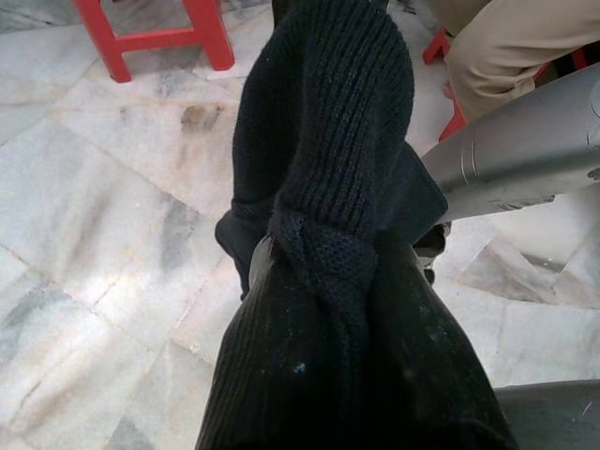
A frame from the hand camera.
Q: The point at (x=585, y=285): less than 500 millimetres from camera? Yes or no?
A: no
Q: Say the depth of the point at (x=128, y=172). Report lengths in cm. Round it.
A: Its depth is about 95 centimetres.
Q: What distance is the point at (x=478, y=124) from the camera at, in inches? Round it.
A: Roughly 14 inches.
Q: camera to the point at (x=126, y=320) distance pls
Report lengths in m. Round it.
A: Its depth is about 0.84 metres.
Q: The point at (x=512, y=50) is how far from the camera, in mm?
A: Roughly 545 millimetres from the viewpoint.
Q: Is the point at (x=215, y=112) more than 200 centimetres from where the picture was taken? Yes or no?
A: no
